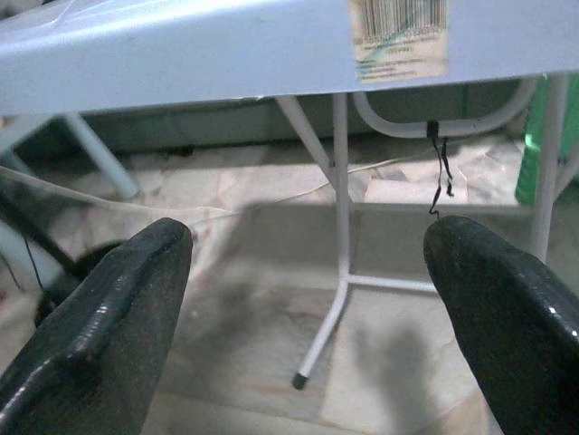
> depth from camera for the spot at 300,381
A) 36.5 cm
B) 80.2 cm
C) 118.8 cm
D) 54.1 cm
B
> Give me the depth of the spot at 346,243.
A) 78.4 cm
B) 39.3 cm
A
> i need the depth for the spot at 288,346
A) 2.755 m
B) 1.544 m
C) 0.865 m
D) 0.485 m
C
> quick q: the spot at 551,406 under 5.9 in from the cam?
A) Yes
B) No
A
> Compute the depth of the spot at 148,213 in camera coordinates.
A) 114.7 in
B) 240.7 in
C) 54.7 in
C
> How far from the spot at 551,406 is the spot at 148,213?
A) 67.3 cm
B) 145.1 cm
B
